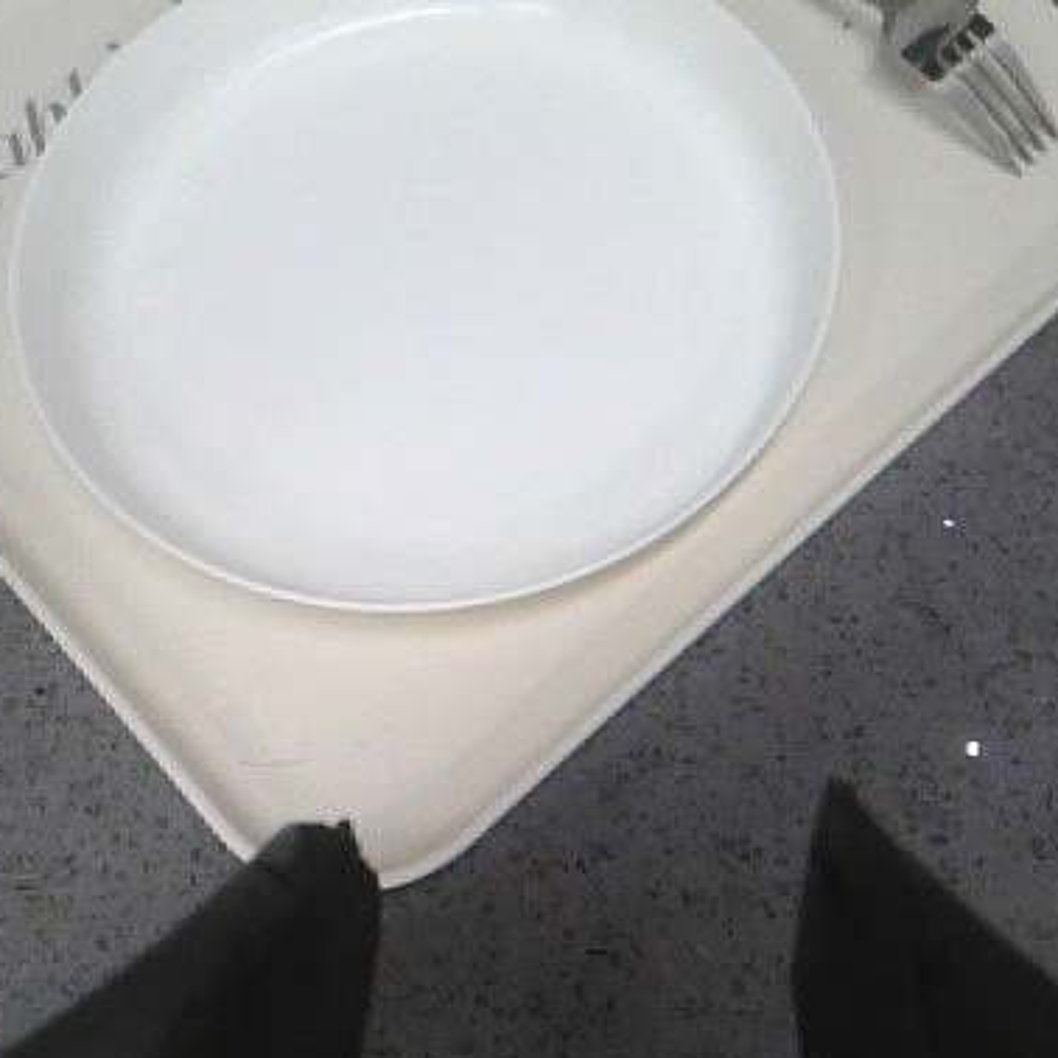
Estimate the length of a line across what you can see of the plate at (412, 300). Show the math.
Actual size ~ 18.0 cm
Edge pixels: (12, 305), (829, 305)
Apparent size = 829 - 12 = 817 px
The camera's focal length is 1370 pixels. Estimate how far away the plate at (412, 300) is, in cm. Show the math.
Distance = focal length * actual size / apparent size = 1370 * 18.0 / 817 = 30.2 cm
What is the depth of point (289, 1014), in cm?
9.9
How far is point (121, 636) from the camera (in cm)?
29.1
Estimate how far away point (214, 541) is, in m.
0.296
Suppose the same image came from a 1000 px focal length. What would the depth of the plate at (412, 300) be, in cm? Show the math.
Distance = focal length * actual size / apparent size = 1000 * 18.0 / 817 = 22.0 cm
